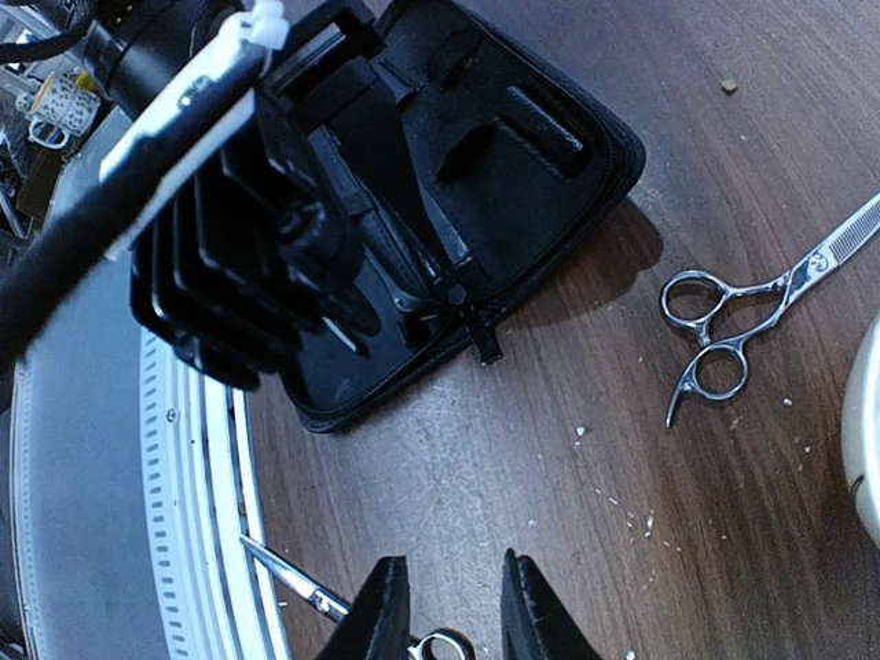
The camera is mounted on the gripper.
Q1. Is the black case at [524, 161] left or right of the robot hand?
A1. I'd say right.

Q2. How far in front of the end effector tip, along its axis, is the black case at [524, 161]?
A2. Estimated 15.3 cm.

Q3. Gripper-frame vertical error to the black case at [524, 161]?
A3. Move 7.5 cm up.

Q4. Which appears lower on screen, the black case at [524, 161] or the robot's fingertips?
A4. In the image, the robot's fingertips appear lower than the black case at [524, 161].

